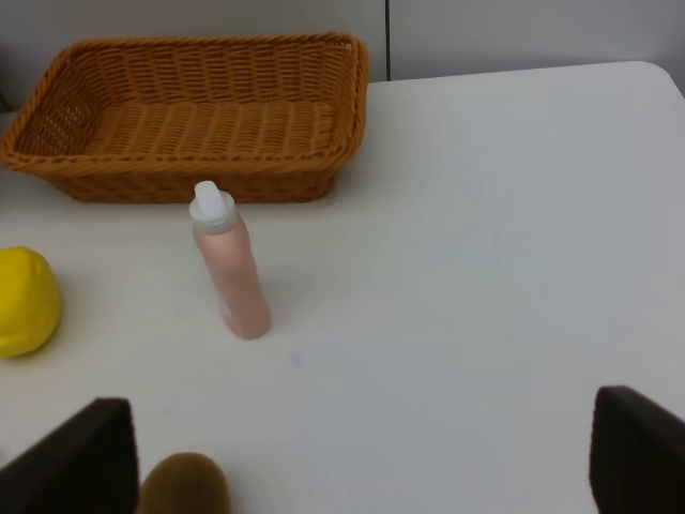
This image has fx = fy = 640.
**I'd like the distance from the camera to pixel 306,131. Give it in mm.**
626 mm

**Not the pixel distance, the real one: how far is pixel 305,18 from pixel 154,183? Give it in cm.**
24.9 cm

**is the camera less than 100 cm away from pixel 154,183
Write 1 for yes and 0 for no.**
1

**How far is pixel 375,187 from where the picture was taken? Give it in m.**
0.561 m

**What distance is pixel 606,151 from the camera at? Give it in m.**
0.566 m

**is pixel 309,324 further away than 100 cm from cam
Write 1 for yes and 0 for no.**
0

